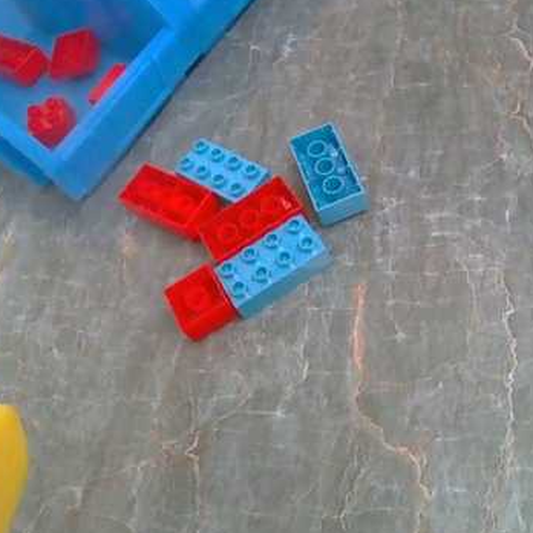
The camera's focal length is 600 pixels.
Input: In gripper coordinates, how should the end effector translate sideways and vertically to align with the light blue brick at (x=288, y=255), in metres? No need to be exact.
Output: left 0.02m, then down 0.11m
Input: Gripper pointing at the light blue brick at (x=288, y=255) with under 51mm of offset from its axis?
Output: no
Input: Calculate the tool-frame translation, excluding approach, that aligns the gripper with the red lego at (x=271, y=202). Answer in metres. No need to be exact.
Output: left 0.03m, then down 0.09m
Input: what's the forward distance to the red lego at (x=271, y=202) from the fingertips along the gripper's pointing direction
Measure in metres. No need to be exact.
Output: 0.28m
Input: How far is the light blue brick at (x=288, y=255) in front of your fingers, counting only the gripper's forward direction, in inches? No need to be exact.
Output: 10in
